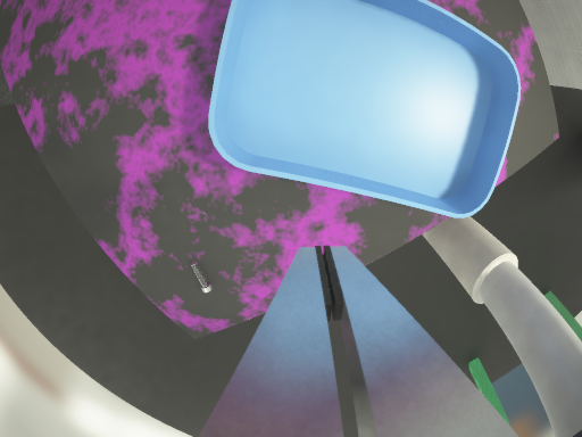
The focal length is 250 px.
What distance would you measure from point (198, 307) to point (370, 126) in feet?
0.96

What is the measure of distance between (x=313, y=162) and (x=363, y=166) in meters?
0.05

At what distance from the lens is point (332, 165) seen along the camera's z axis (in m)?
0.21

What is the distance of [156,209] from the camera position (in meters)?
0.24

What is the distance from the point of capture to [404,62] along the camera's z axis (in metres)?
0.17

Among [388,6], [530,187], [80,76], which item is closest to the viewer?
[388,6]

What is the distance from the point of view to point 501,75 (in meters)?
0.15

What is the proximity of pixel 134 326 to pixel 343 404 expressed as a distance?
2.24 meters

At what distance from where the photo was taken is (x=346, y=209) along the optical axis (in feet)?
0.78

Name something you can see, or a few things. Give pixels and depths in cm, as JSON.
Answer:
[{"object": "bolt", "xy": [201, 277], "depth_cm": 26.6}, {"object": "tray", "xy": [366, 99], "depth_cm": 18.9}]

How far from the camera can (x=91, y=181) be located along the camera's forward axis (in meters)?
0.22

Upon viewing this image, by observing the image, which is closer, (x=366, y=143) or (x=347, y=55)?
(x=347, y=55)

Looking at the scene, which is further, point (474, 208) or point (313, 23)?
point (474, 208)

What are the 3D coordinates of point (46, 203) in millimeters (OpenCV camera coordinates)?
(-1731, -108, 1145)

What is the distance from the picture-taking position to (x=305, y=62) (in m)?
0.18

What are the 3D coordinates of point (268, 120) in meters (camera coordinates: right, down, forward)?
(-0.019, -0.083, 0.198)

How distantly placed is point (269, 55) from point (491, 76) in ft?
0.73

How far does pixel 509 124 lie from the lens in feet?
0.50
